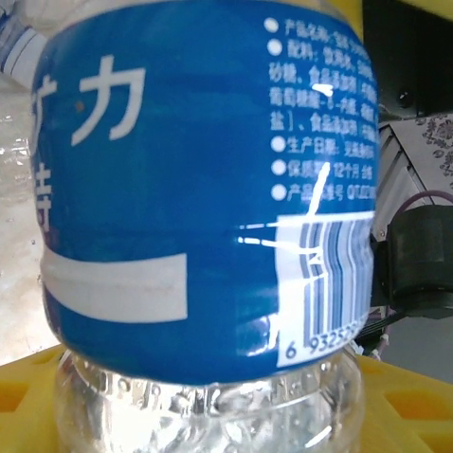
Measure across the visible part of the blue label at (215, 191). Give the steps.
Real size ≈ 6.3 cm
Endpoints: (35, 191), (374, 191)
Size in pixels = 374 - 35 = 339 px
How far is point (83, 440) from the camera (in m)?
0.065
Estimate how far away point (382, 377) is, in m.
0.075
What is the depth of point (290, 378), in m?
0.062
